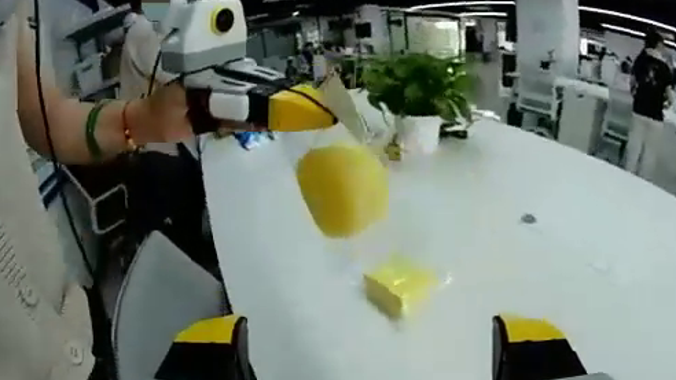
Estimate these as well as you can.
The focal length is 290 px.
A gripper closing on the flat square yellow block @ <399, 284> needs an opening of about 88 millimetres.
Looking through the camera, the grey chair @ <168, 294> is about 319 millimetres away.
From the flat square yellow block @ <399, 284> to the grey chair @ <168, 294> it is 337 millimetres.
From the plant @ <419, 88> to the rounded yellow silicone block @ <342, 188> it is 661 millimetres.
